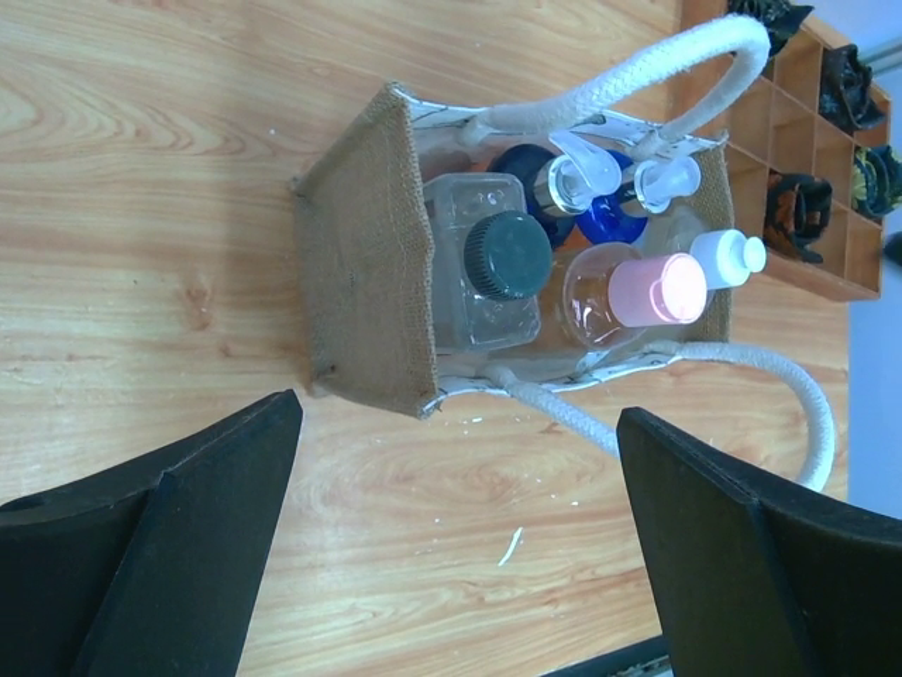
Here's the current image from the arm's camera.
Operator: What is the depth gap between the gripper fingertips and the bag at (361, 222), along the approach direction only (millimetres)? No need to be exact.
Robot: 137
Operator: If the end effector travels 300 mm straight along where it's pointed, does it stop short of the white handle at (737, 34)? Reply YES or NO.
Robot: NO.
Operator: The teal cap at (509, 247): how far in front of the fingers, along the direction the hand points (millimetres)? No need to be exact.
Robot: 85
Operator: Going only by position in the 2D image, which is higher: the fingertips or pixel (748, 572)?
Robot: The fingertips.
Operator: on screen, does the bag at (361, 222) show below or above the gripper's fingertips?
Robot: Above.
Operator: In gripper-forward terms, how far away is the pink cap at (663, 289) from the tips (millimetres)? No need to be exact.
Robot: 83
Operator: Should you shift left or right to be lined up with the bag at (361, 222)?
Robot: left
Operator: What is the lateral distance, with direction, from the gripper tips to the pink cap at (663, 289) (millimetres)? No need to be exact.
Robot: 83 right
